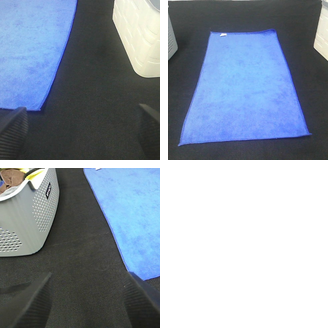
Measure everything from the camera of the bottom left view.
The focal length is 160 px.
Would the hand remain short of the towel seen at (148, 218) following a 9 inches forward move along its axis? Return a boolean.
True

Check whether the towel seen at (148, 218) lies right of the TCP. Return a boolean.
True

